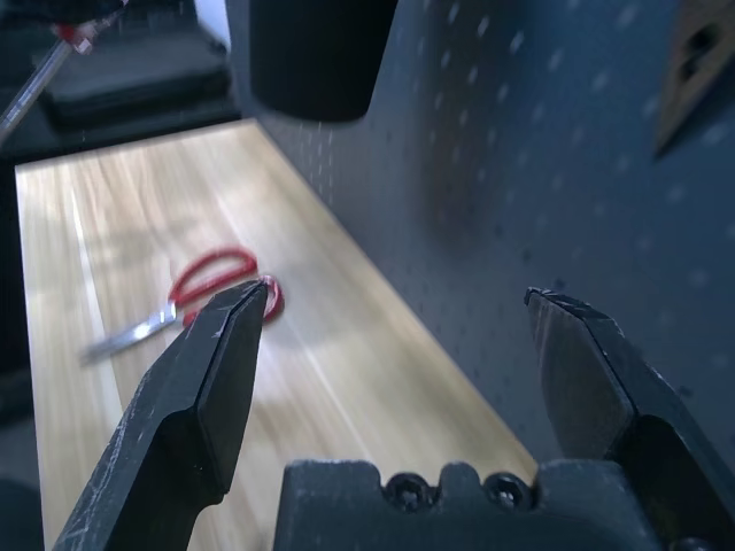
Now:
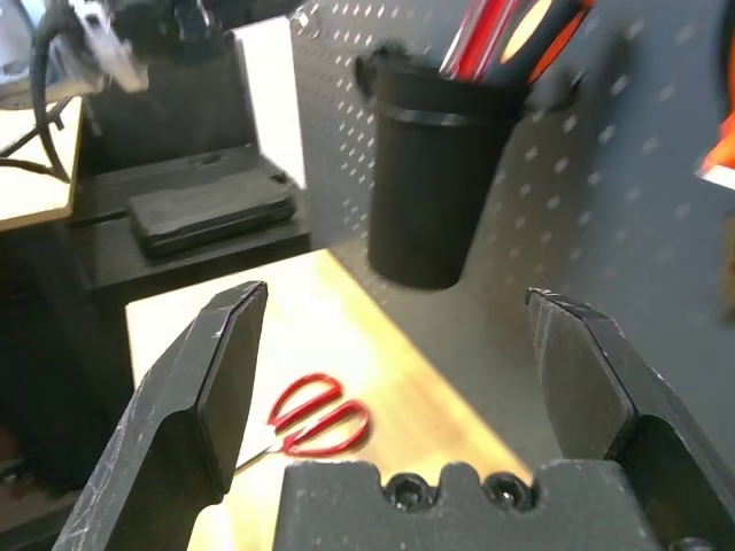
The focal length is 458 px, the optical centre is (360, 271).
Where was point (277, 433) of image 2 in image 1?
[178, 308]
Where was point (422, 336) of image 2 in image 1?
[347, 213]
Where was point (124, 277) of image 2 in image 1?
[27, 146]
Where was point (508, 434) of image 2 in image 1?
[425, 312]
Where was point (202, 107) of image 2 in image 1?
out of view
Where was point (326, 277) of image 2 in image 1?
[252, 150]
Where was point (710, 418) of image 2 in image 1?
[620, 280]
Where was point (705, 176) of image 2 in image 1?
out of view
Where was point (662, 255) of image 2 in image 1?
[596, 84]
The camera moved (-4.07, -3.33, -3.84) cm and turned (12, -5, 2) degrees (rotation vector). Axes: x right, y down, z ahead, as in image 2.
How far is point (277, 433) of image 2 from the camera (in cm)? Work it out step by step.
In image 1: (178, 308)
Lens distortion: small
With the camera's turn undone = (178, 308) rotated by (-12, 5, -2) degrees = (220, 411)
Disparity in x = 220 − 277 = -57 px
Pixels from centre = 220 − 360 = -140 px
Depth = (focal length × move right − pixels from centre × move ahead) / disparity = (458 × (-4.07) − (-140) × (-3.84)) / (-57) = (-1864.06 − 537.6) / (-57) = -2401.66 / (-57) = 42.1 cm
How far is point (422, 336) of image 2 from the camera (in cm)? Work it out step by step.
In image 1: (347, 213)
Lens distortion: small
With the camera's turn undone = (347, 213) rotated by (-12, 5, -2) degrees = (387, 309)
Disparity in x = 387 − 422 = -35 px
Pixels from centre = 387 − 360 = 27 px
Depth = (focal length × move right − pixels from centre × move ahead) / disparity = (458 × (-4.07) − 27 × (-3.84)) / (-35) = (-1864.06 − (-103.68)) / (-35) = -1760.38 / (-35) = 50.3 cm
